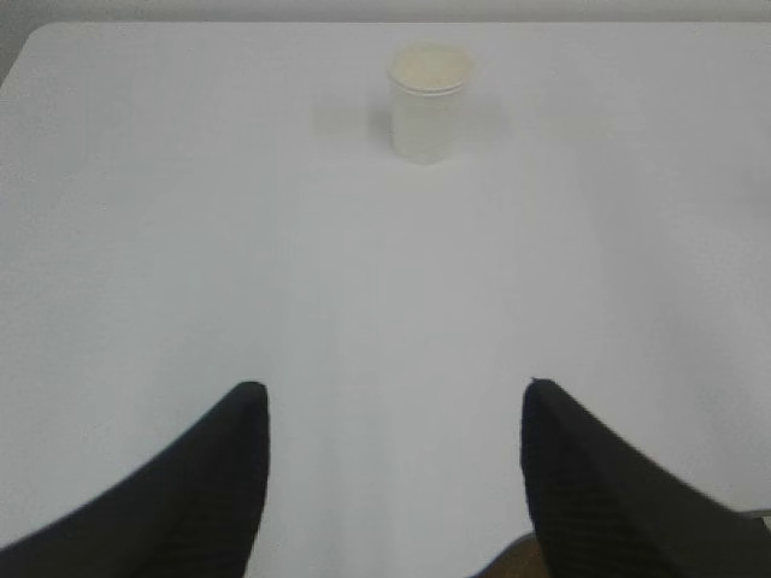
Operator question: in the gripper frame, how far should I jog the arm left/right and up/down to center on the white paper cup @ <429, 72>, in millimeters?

Move 33 millimeters to the right and 47 millimeters up.

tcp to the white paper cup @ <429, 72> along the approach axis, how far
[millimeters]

442 millimeters or so.

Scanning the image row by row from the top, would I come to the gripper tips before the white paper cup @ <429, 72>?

No.

